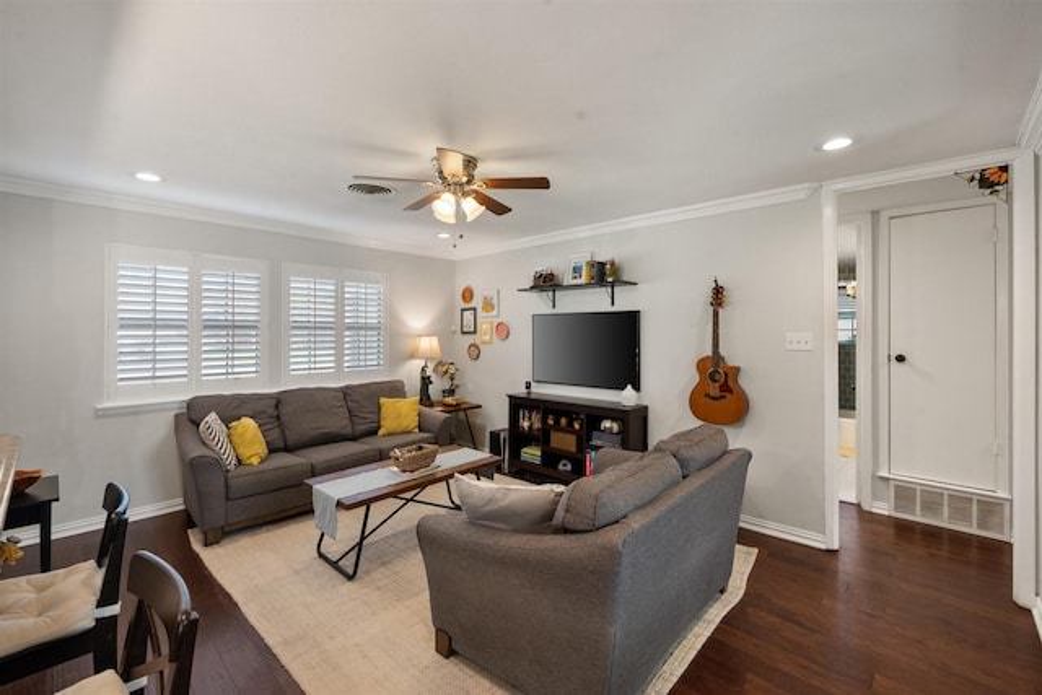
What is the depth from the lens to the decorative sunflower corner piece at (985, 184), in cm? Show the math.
Edges: (954, 174), (1009, 174)
Physical span across the line of sight ≈ 36.3 cm
Span in the image = 1009 - 954 = 55 px
Focal length ≈ 460 px
Depth = focal length * physical span / span in the image = 460 * 36.3 / 55 = 303.6 cm
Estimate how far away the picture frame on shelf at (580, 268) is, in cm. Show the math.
Edges: (579, 253), (579, 284)
Physical span across the line of sight ≈ 29.6 cm
Span in the image = 284 - 253 = 31 px
Depth = focal length * physical span / span in the image = 460 * 29.6 / 31 = 439.2 cm
